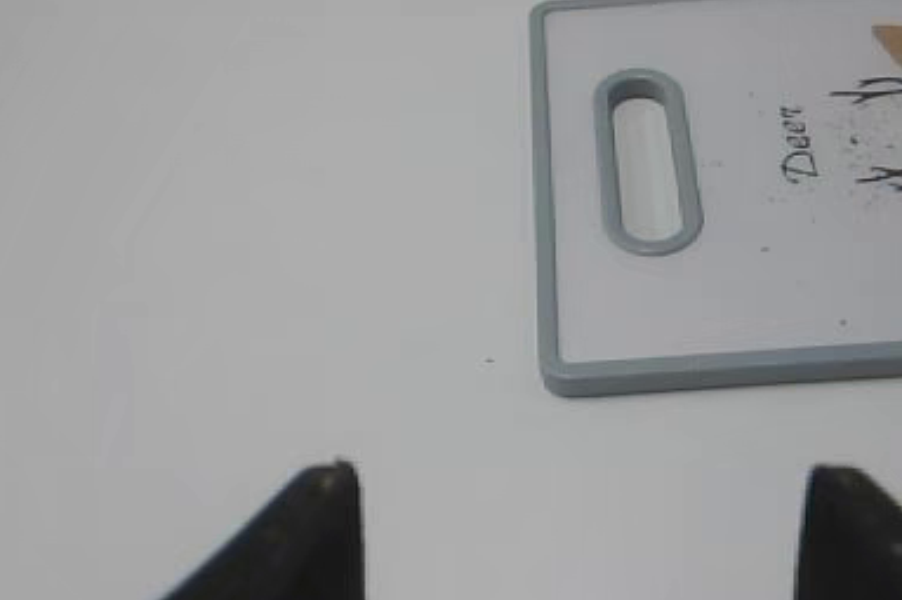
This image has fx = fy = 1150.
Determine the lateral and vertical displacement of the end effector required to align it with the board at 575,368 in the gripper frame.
You'd move 0.3cm to the right and 11.9cm down.
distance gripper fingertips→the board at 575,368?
The fingertips are 30.6cm from the board at 575,368.
